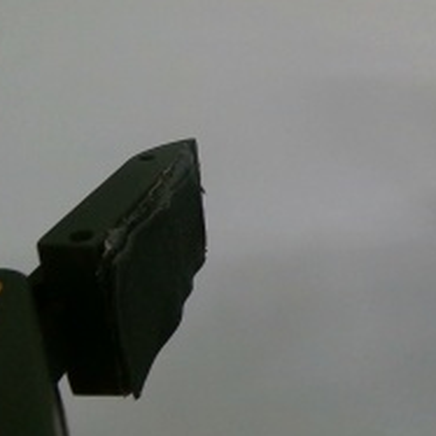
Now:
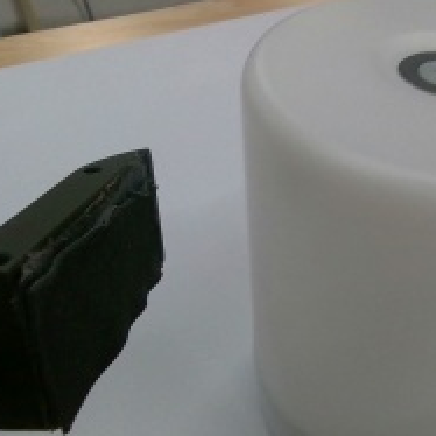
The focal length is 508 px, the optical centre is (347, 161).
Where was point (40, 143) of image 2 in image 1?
[382, 36]
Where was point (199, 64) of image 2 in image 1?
out of view
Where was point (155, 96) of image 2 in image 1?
out of view
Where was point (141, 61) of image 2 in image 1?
out of view
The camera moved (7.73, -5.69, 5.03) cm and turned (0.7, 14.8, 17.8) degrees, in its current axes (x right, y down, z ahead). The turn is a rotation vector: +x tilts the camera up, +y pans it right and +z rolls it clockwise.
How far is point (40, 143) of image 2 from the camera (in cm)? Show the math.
Match in image 1: (382, 36)
Lens distortion: small
With the camera's turn undone = (382, 36) rotated by (-0.7, -14.8, -17.8) degrees = (211, 55)
Shift in x = 211 - 40 = 171 px
Pixels from centre = 211 - 347 = -136 px
Depth = (focal length * move right - pixels from centre * move ahead) / shift = (508 * 7.73 - (-136) * 5.03) / 171 = (3926.84 - (-684.08)) / 171 = 4610.92 / 171 = 27.0 cm
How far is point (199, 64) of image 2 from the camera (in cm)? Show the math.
Match in image 1: out of view, so can't triangulate
Estimated depth ~ 34.0 cm
